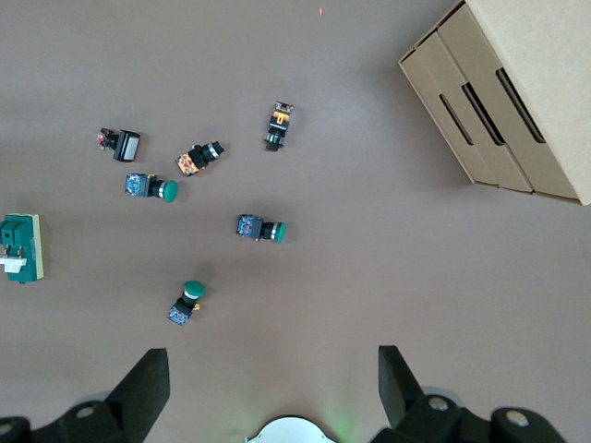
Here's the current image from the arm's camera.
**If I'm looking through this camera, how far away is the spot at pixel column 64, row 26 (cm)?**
I'd estimate 57.5 cm.

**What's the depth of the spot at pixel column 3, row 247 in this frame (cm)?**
About 65.5 cm from the camera.

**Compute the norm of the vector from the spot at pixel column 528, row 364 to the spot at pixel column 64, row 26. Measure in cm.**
Looks like 101.7 cm.

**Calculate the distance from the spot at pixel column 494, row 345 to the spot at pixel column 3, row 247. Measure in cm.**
Looks like 93.6 cm.

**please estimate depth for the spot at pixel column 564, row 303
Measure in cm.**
65.0 cm, roughly.

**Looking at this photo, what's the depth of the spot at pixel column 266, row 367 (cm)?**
69.1 cm, roughly.

